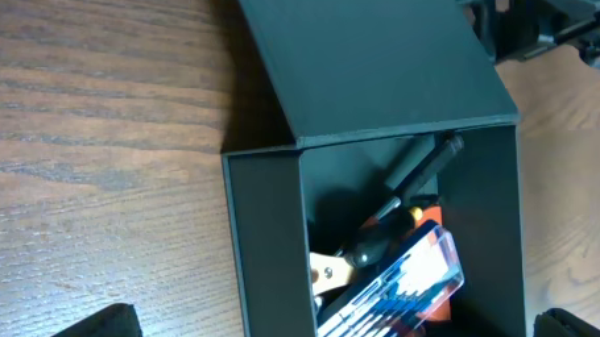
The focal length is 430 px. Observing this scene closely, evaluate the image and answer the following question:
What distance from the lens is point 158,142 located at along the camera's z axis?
0.793ft

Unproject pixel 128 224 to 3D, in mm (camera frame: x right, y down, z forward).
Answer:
(-89, 30, 232)

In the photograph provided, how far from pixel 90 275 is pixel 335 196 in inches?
6.24

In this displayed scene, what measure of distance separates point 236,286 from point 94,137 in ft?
0.382

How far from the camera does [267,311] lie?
0.245m

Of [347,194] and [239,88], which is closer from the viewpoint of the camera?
[239,88]

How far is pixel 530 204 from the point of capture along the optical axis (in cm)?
47.2

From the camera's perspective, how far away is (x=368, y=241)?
0.890ft

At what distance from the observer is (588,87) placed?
56.4 centimetres

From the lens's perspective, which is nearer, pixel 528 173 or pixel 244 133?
pixel 244 133

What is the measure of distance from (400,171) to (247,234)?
148mm

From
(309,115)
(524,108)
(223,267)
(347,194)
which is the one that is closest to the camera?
(309,115)

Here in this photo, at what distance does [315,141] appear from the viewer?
7.88 inches

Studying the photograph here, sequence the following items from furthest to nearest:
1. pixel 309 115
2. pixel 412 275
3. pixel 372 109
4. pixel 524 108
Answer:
pixel 524 108 → pixel 412 275 → pixel 372 109 → pixel 309 115

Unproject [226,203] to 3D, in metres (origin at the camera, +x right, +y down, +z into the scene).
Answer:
(-0.044, 0.021, 0.263)

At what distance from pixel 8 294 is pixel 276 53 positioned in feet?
0.543

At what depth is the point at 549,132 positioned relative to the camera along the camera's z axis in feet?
1.633

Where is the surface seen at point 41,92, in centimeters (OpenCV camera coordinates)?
(-12.0, -3.5, 21.2)

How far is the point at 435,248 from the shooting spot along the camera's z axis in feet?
0.948

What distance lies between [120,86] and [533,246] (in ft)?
1.503

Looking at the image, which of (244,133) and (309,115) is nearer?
(309,115)

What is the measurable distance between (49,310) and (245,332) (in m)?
0.108

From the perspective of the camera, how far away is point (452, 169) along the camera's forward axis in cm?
35.4
